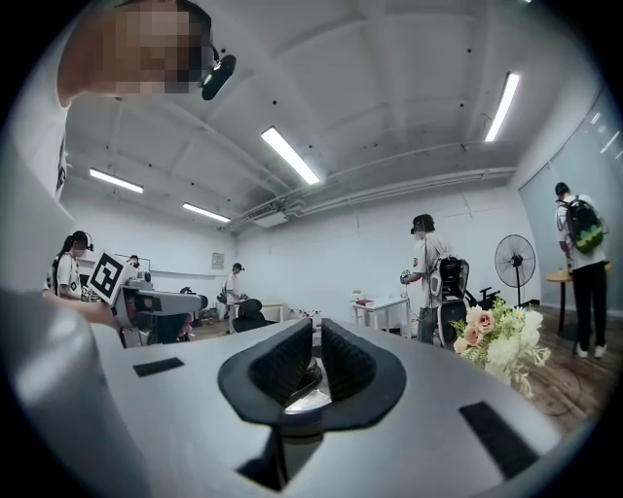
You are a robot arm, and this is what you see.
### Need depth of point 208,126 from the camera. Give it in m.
Approximately 1.626 m.

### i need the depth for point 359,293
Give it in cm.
Approximately 286.8 cm.

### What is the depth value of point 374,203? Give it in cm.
Approximately 319.7 cm.

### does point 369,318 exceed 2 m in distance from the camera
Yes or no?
Yes.

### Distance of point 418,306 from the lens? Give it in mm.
Approximately 2362 mm.

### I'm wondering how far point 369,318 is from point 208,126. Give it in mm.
Approximately 4594 mm.

